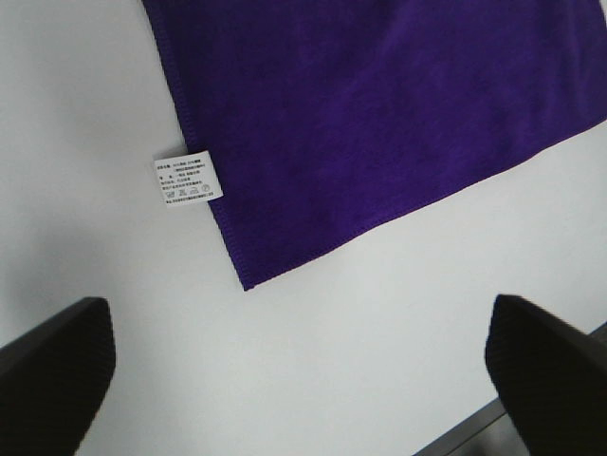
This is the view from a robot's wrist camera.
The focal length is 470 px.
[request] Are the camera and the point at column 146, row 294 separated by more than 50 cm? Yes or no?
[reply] No
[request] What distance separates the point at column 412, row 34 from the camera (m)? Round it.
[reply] 0.30 m
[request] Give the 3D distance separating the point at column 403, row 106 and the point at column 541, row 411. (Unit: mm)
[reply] 224 mm
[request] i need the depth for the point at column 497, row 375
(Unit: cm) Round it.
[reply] 12 cm
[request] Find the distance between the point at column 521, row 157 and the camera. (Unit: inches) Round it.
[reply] 13 in
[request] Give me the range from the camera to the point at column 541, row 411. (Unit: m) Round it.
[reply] 0.10 m
